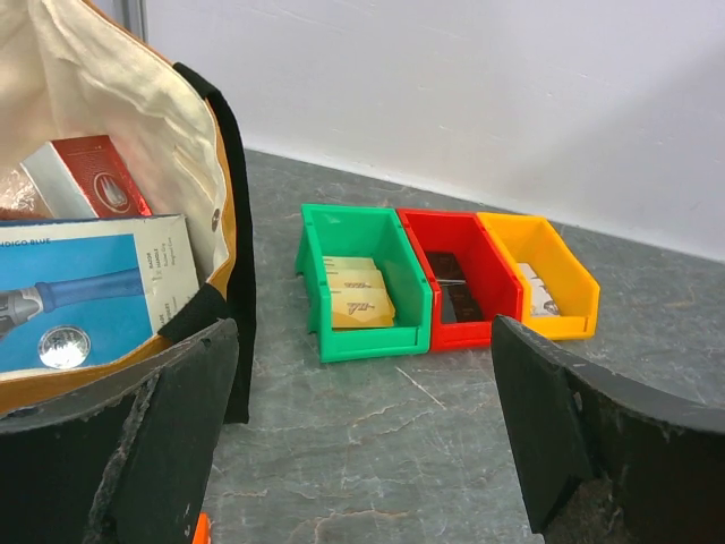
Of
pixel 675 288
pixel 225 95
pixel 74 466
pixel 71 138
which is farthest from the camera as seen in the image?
pixel 675 288

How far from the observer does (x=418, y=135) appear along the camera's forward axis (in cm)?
72.4

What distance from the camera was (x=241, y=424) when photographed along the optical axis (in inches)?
15.75

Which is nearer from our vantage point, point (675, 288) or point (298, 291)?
point (298, 291)

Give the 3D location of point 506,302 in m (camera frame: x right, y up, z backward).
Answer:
(0.164, -0.034, -0.528)

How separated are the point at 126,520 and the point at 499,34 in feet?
2.303

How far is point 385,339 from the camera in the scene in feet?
1.508

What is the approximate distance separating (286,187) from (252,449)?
1.302ft

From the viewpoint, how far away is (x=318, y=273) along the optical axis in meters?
0.445

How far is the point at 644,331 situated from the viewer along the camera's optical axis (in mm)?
648

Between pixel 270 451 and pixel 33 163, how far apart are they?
0.300m

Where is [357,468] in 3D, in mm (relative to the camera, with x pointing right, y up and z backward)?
(-11, -176, -399)

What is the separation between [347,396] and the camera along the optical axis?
17.62 inches

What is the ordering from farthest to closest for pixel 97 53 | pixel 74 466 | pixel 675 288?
pixel 675 288 > pixel 97 53 > pixel 74 466

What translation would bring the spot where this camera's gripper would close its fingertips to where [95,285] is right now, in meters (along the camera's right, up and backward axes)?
(-0.188, 0.012, -0.157)

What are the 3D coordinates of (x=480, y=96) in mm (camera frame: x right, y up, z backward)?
(172, 272, -682)

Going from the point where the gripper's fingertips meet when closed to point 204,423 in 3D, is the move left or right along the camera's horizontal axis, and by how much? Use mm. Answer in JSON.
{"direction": "left", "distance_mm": 42}

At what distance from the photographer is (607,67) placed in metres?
0.653

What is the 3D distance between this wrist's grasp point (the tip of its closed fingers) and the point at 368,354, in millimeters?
312

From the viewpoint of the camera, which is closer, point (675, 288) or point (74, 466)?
point (74, 466)

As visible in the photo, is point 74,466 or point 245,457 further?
point 245,457

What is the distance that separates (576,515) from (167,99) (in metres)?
0.301

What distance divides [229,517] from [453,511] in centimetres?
19.3

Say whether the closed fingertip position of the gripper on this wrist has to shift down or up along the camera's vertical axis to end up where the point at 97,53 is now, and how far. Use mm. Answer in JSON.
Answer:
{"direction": "up", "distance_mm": 161}

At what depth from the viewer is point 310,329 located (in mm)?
487

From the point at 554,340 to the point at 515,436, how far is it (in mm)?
493

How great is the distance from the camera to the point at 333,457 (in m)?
0.401
